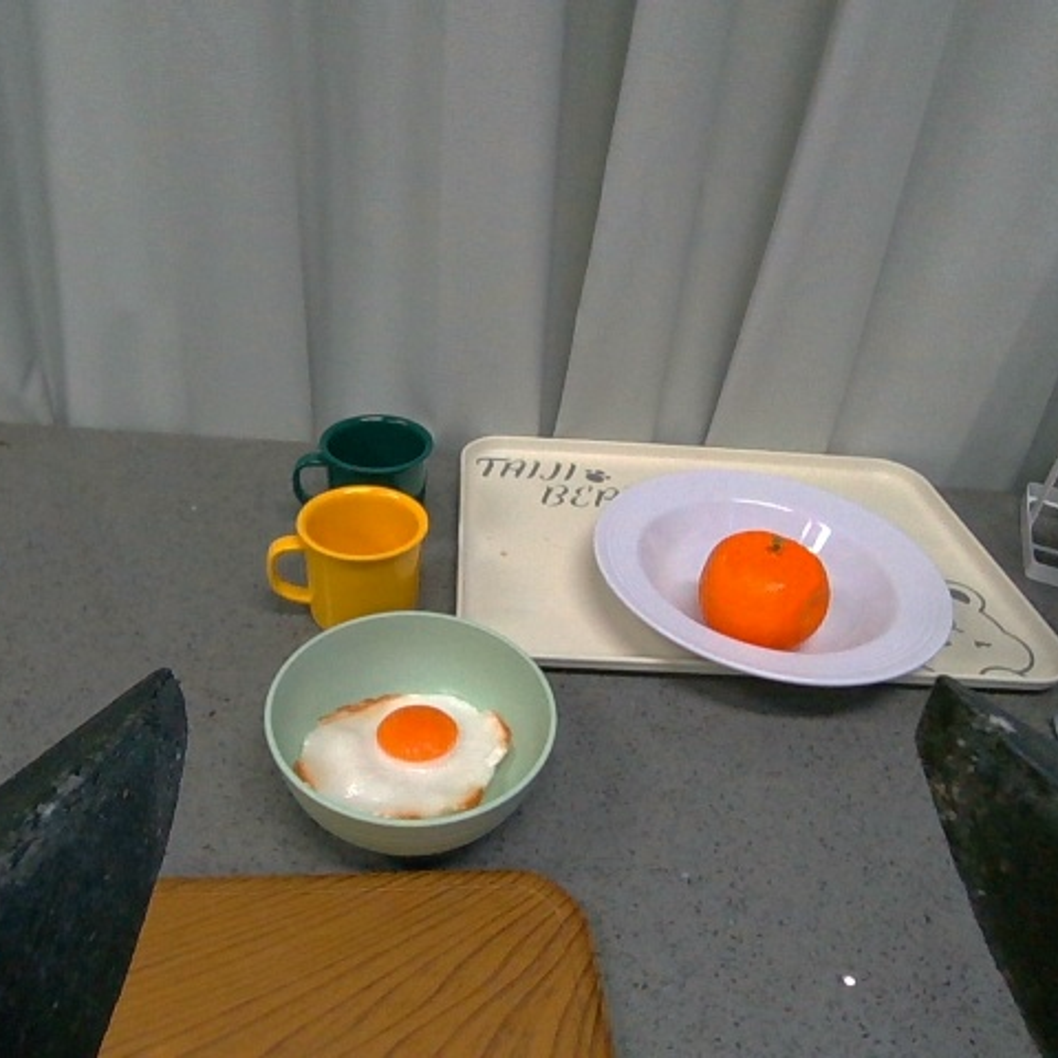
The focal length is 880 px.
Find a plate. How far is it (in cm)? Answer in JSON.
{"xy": [653, 538], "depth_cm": 61.3}
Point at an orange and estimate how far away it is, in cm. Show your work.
Position in the image: (765, 594)
Opposite edges: (703, 568), (828, 610)
Span in pixels = √((828 - 703)² + (610 - 568)²) = 132 px
True span ≈ 7.6 cm
Depth = focal length · true span / span in pixels = 880 · 7.6 / 132 = 50.7 cm
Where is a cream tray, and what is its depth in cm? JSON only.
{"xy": [532, 583], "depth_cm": 58.9}
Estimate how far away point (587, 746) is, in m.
0.471
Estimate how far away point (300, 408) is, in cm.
72.4
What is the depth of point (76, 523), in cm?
62.5
